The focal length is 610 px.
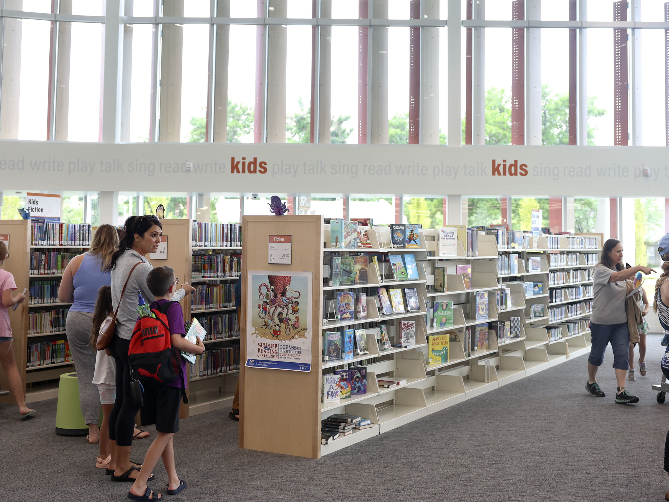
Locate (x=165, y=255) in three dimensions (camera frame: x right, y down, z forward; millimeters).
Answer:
(-1617, 40, 5861)

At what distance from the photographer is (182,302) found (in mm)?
5825

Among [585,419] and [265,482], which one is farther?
[585,419]

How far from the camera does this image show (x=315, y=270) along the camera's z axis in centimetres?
466

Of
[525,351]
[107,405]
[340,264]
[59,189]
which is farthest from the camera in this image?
[59,189]

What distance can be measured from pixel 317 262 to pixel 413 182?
751 cm

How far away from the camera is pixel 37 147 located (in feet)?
38.0

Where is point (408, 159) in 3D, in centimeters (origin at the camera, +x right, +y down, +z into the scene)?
(144, -179, 1185)

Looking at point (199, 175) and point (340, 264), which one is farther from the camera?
point (199, 175)

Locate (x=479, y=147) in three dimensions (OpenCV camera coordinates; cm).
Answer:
(284, -203, 1189)

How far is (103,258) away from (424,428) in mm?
3190

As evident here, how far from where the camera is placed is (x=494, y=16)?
12.8 metres

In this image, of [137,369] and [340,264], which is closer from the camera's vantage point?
[137,369]

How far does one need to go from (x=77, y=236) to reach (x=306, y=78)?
7.16 metres

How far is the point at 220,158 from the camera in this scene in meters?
11.8

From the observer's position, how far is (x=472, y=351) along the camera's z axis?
723 centimetres

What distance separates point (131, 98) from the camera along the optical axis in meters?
12.5

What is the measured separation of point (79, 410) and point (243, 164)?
7.22 meters

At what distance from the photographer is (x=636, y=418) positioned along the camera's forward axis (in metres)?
5.92

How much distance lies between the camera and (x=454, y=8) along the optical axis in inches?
490

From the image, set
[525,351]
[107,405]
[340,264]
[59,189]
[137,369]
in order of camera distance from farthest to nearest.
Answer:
1. [59,189]
2. [525,351]
3. [340,264]
4. [107,405]
5. [137,369]

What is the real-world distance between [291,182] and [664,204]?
25.4ft

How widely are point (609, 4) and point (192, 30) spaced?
29.0 ft
